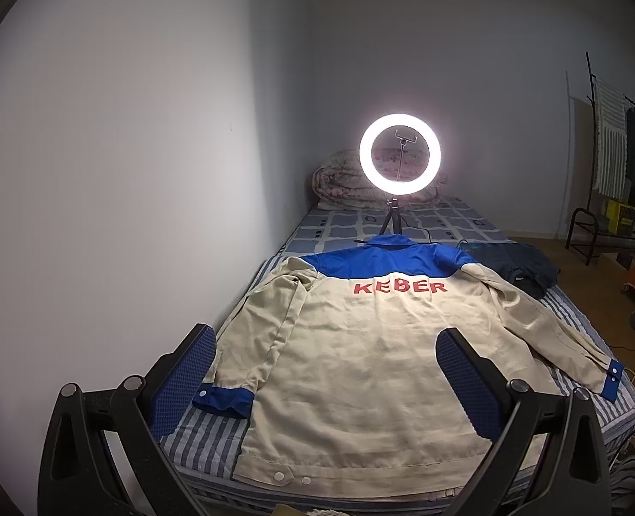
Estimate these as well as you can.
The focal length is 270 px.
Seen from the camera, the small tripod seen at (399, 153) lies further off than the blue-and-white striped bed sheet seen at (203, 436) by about 459 millimetres.
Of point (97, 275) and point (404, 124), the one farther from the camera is point (404, 124).
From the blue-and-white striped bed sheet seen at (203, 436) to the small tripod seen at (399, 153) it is 916 millimetres.
